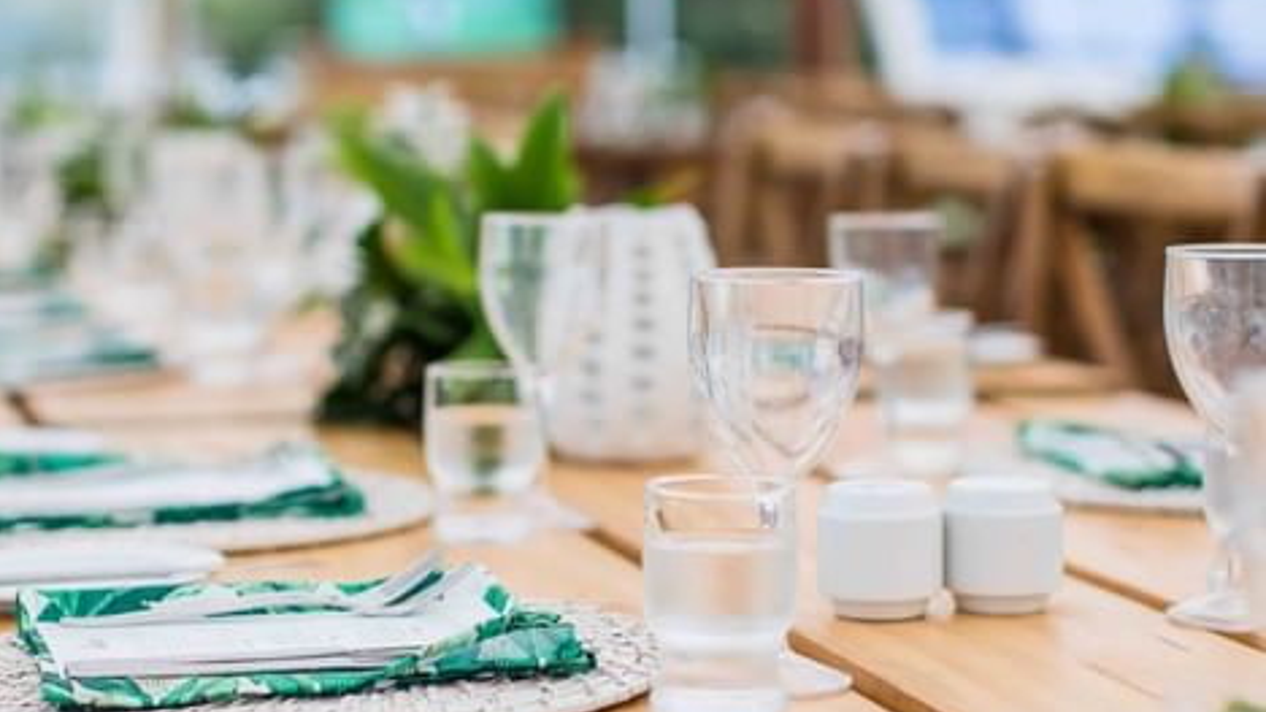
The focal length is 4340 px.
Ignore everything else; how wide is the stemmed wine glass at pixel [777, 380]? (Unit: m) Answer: 0.069 meters
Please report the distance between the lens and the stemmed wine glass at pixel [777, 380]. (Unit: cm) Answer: 195.6 centimeters
